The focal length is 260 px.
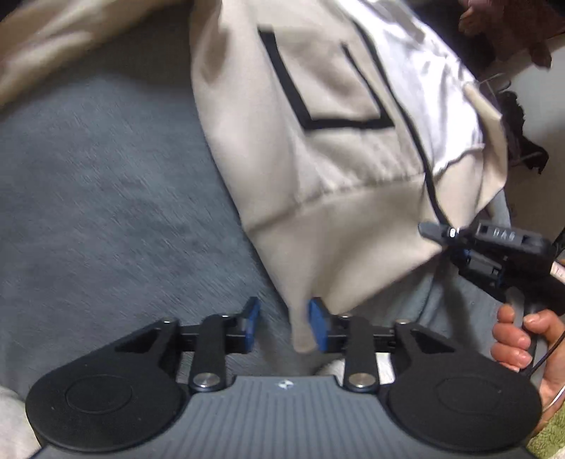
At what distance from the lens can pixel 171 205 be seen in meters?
0.169

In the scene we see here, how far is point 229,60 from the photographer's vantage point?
161 mm

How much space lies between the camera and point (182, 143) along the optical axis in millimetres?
172

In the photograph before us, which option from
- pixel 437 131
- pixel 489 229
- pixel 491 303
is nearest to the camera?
pixel 489 229

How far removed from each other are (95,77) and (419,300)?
1.154 ft

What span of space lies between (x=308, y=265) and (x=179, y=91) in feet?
0.525

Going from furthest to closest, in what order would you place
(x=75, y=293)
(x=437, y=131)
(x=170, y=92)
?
(x=437, y=131) → (x=170, y=92) → (x=75, y=293)

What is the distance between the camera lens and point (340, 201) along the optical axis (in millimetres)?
184

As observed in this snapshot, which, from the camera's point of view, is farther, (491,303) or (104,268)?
(491,303)

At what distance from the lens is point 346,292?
182 millimetres

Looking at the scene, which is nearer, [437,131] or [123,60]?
[123,60]

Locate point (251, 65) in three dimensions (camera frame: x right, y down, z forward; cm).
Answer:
(-2.4, -13.0, 16.3)

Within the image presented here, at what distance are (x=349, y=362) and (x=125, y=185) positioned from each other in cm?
16.9

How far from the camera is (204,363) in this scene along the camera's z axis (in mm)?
68

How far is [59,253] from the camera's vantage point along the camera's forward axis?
12.8 centimetres

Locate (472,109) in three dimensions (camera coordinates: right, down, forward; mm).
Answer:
(315, -218, 316)

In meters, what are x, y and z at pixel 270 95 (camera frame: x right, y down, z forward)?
(-0.010, -0.101, 0.165)

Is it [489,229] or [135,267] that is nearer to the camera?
[135,267]

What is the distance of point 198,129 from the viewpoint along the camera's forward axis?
0.176m

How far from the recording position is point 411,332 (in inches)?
3.37

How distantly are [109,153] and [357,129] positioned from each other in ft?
0.662

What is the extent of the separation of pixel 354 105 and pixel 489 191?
10.57 inches

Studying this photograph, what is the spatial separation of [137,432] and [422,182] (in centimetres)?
29.6
